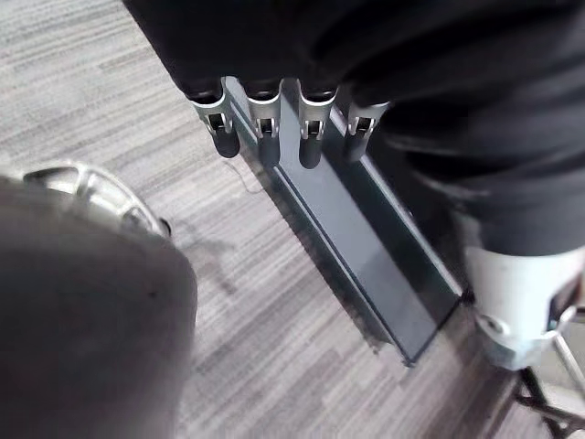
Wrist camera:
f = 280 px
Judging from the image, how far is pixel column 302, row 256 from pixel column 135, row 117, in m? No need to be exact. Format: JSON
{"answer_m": 0.47}
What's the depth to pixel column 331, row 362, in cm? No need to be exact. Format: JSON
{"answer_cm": 66}
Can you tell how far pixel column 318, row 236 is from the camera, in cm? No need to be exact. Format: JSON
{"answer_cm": 55}
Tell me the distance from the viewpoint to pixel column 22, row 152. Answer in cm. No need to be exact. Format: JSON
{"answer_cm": 50}
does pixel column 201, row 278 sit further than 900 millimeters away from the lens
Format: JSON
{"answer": false}
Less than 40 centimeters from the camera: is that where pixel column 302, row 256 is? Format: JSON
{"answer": false}
